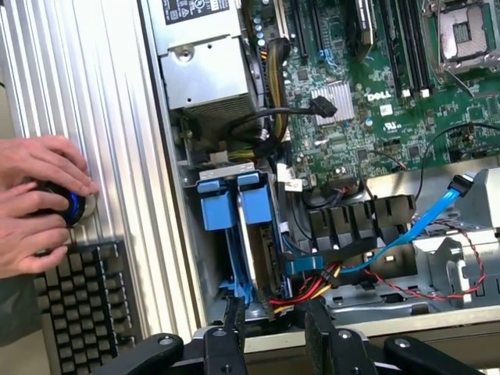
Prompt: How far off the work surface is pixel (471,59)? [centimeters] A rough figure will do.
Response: 2cm

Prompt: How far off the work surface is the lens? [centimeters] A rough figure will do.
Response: 40cm

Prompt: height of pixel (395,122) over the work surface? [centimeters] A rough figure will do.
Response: 2cm

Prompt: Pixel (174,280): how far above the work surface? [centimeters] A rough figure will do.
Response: 0cm

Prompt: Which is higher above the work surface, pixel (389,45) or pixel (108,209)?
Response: pixel (389,45)

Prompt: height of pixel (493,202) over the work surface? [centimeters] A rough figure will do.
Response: 10cm

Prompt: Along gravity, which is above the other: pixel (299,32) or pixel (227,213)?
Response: pixel (227,213)

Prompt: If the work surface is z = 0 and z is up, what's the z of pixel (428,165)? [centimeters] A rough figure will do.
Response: 2cm

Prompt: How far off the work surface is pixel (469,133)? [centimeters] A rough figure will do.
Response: 3cm

